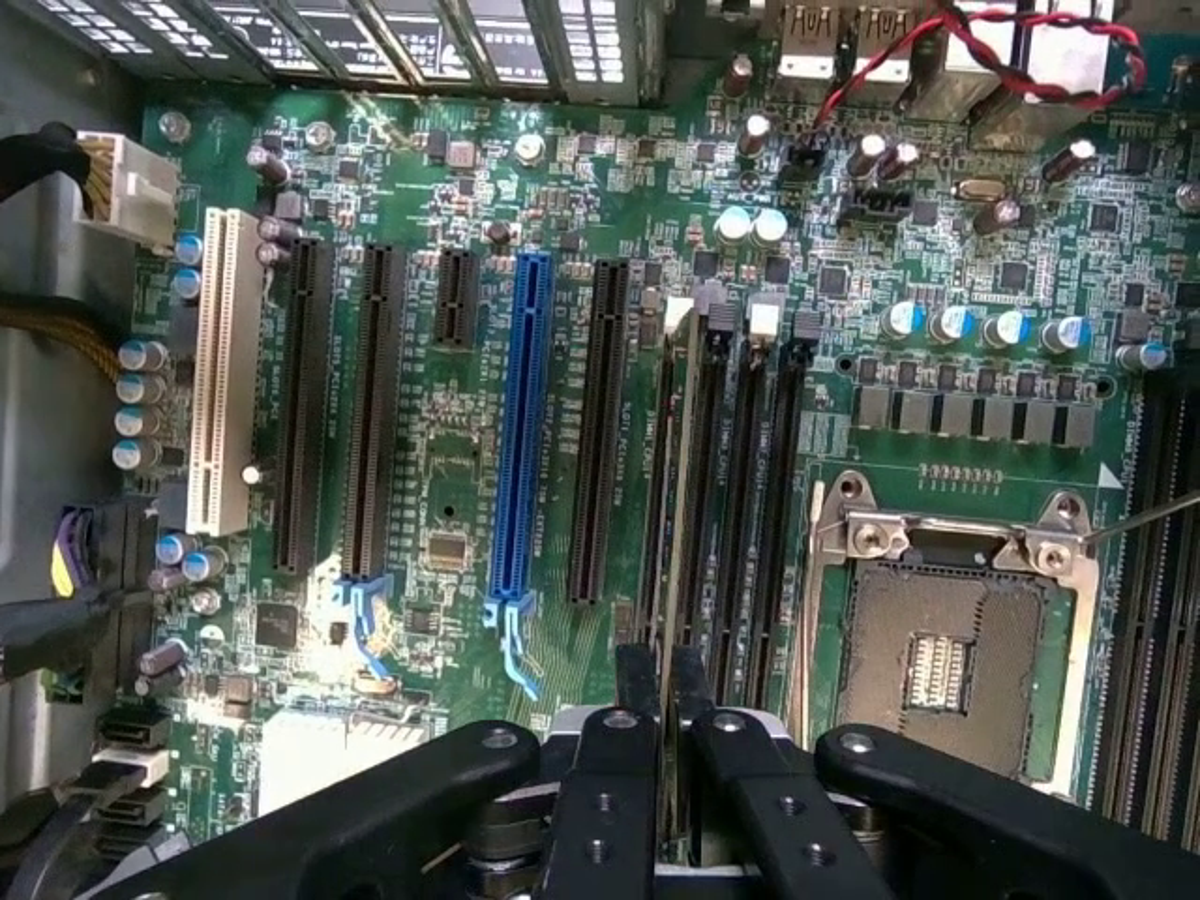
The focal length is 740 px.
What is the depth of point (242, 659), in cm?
20.9
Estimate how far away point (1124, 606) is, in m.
0.191
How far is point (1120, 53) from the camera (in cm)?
17.5
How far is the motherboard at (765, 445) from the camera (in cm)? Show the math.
True span: about 26.6 cm
Opposite edges: (154, 462), (1138, 436)
Span in pixels = sqrt((1138 - 154)^2 + (462 - 436)^2) = 984 px
Distance from the camera = focal length * true span / span in pixels = 740 * 26.6 / 984 = 20.0 cm
